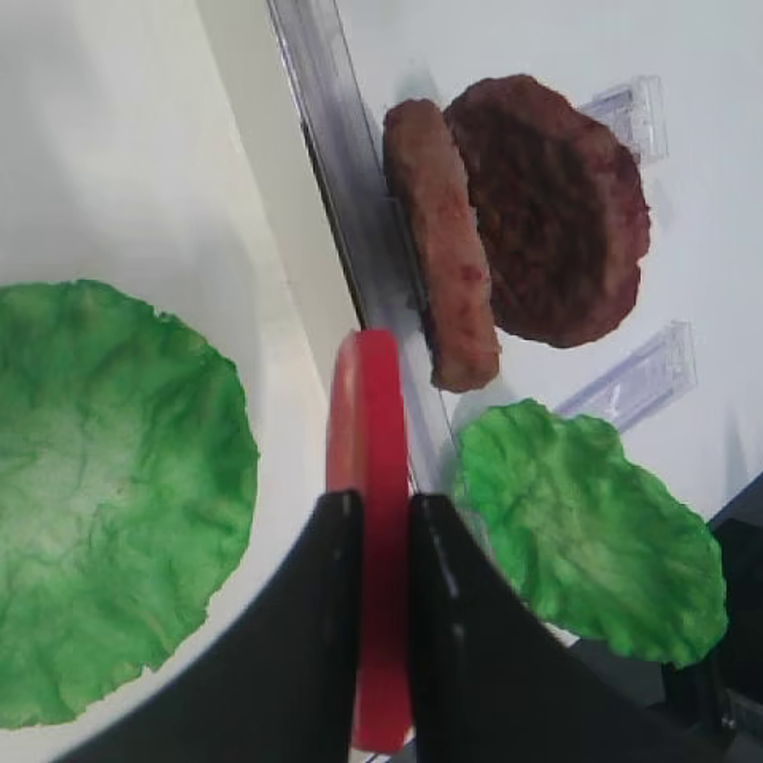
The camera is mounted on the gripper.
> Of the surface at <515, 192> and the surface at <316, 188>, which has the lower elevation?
surface at <316, 188>
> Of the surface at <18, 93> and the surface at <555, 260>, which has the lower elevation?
surface at <18, 93>
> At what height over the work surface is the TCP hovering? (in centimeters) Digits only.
13.5
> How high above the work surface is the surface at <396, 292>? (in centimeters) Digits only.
1.7
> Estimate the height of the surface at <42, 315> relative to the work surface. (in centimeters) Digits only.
1.9
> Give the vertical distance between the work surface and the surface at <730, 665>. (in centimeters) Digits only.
1.6
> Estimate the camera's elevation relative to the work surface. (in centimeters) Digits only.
22.6
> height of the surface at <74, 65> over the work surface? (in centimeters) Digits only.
0.0
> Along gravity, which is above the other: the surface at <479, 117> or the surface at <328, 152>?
surface at <479, 117>
